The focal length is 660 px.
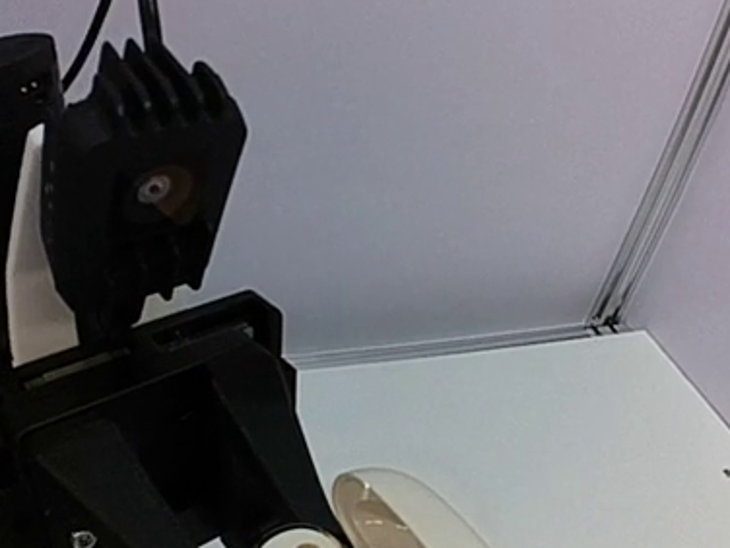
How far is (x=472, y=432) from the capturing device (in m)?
0.620

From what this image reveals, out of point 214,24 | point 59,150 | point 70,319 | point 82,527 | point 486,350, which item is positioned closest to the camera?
point 59,150

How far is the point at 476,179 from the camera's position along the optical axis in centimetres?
67.2

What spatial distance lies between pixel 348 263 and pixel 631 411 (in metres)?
0.351

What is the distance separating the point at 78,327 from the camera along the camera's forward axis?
0.527ft

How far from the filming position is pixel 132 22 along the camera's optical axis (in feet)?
1.529

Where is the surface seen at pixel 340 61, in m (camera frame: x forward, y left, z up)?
(0.548, 0.023, 0.181)

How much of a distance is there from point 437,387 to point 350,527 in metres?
0.553

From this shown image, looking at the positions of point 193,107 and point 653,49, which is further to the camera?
point 653,49

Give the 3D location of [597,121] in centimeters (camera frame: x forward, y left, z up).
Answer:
(67.7, -25.0, 16.7)

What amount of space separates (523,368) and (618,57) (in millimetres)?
353

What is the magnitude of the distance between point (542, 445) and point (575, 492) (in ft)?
0.198

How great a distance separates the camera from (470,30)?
56.7cm

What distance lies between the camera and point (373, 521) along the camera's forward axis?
0.386 feet

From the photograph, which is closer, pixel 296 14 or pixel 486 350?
pixel 296 14

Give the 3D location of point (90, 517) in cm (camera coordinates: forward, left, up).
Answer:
(12.5, 5.8, -5.0)

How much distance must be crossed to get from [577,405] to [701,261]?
238 mm

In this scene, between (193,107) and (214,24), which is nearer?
(193,107)

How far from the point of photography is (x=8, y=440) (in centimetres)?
14.0

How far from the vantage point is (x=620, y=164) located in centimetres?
72.5

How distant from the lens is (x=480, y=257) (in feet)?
2.431

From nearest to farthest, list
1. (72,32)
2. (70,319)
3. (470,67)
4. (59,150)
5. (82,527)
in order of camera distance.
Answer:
(59,150)
(82,527)
(70,319)
(72,32)
(470,67)

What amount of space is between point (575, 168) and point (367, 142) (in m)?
0.253
